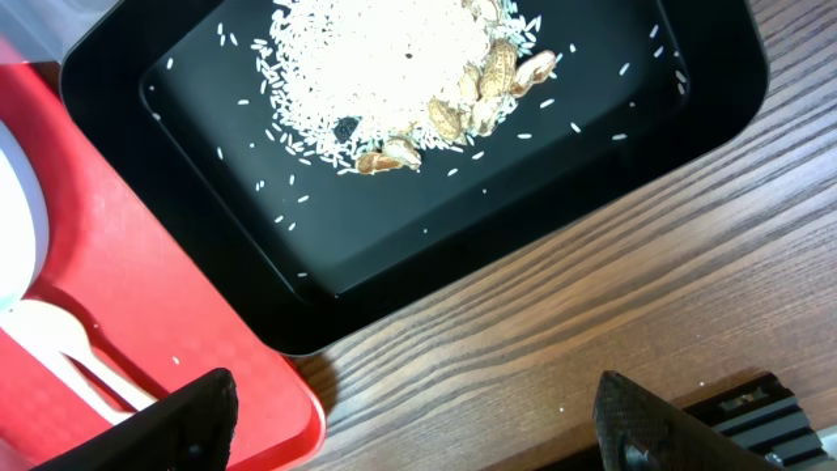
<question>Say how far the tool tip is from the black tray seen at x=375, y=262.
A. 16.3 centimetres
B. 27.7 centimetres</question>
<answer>A. 16.3 centimetres</answer>
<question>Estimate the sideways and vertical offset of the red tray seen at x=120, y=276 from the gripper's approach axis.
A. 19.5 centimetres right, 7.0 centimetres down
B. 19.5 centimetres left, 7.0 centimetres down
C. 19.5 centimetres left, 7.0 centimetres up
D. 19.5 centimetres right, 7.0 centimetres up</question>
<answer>B. 19.5 centimetres left, 7.0 centimetres down</answer>
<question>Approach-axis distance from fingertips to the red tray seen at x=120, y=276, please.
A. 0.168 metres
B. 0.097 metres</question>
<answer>A. 0.168 metres</answer>
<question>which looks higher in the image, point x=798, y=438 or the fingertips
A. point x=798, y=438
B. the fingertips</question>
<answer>B. the fingertips</answer>
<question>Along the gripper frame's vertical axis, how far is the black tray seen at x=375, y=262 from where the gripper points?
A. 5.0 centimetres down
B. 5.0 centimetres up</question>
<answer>A. 5.0 centimetres down</answer>
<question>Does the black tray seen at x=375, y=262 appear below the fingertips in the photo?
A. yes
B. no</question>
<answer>B. no</answer>
